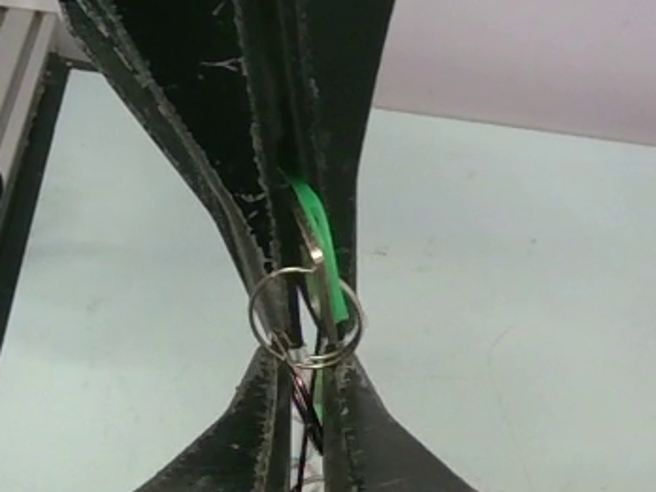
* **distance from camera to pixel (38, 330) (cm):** 47.6
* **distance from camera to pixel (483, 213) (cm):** 63.3
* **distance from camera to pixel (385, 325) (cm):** 53.4
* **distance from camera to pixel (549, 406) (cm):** 51.6
